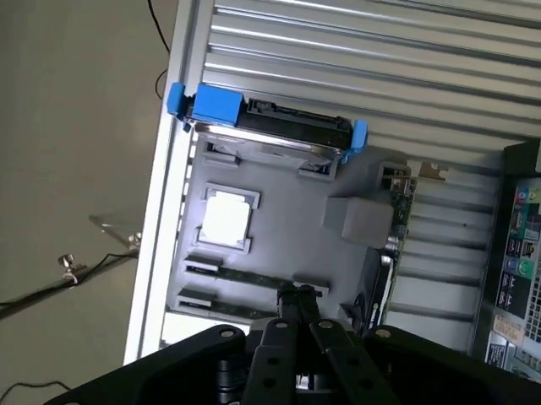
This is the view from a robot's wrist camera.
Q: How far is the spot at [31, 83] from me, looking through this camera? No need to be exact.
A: 117 cm
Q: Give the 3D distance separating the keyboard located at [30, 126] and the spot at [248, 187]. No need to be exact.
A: I can't tell, because I don't see any keyboard.
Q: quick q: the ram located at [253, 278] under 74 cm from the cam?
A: Yes
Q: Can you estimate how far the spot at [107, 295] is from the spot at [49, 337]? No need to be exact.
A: 26 cm
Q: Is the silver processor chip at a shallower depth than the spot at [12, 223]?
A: Yes
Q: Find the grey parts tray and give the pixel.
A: [287, 219]
